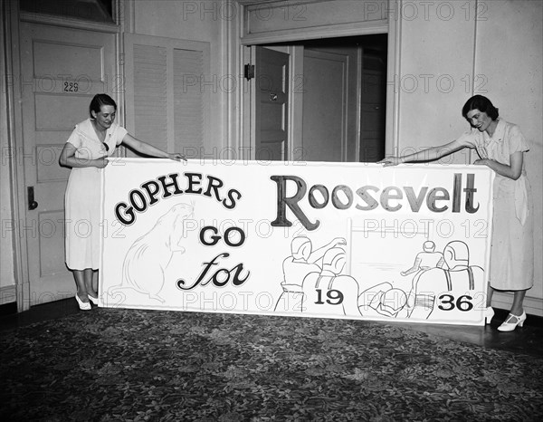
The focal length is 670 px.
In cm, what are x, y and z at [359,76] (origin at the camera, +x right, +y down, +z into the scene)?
(104, -158, 786)

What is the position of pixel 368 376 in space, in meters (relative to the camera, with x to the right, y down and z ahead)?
(0.53, 0.91, 3.67)

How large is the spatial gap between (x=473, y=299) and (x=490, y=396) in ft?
3.60

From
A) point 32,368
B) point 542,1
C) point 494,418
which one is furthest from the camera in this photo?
point 542,1

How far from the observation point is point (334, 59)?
7.57 meters

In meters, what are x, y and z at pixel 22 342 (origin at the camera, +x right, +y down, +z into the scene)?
(-1.57, 0.83, 4.20)

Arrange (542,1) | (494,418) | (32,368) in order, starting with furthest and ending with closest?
(542,1) → (32,368) → (494,418)

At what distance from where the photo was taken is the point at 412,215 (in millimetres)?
4457

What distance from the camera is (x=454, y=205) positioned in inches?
174

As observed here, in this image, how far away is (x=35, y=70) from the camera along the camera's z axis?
4.84 metres

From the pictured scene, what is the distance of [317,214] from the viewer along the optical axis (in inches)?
178

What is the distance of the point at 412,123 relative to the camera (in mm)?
5098

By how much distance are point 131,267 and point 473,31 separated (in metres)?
2.96

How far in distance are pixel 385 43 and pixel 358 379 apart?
5071 millimetres

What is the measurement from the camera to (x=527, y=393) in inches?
136

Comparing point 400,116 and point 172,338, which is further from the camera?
point 400,116

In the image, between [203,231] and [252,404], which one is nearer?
[252,404]

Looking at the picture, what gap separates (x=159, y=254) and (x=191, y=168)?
63 cm

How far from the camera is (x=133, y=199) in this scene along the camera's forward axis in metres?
4.66

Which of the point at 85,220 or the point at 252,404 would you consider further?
the point at 85,220

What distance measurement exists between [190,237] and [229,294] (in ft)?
1.57

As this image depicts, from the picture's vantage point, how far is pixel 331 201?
4.52 m

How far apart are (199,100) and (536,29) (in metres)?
2.86
